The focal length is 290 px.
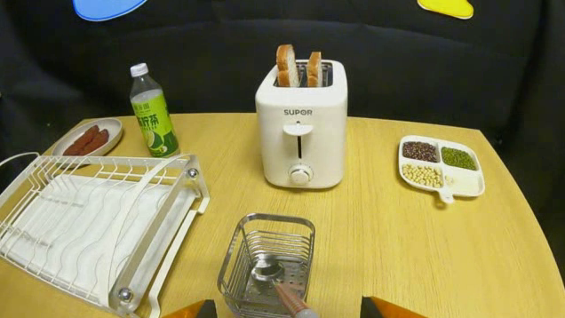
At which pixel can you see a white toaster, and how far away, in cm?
[301, 125], 35.2 cm

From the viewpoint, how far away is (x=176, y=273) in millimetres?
311

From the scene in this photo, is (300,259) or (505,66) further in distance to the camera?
(505,66)

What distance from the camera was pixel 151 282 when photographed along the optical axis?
0.956 ft

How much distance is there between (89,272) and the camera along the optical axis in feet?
0.956

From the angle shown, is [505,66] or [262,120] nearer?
[262,120]

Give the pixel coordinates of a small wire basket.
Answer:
[266,271]

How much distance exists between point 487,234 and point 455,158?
0.597 ft

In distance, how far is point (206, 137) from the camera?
1.914 feet

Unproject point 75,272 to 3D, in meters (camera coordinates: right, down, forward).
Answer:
(-0.281, 0.163, 0.290)

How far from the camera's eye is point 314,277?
29.8 cm

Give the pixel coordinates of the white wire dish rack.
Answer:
[87,226]

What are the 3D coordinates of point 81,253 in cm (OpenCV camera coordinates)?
(-28.7, 14.3, 31.9)

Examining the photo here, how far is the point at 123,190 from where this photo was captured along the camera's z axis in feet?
1.400

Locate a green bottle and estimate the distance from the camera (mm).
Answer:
(154, 110), 452 mm

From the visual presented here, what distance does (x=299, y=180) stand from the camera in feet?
1.314

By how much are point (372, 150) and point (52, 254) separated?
57.3cm

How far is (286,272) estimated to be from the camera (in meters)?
0.284

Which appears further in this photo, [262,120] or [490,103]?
[490,103]

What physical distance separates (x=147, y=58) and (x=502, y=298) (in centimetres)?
89.3

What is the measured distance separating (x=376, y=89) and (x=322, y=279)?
0.557 m
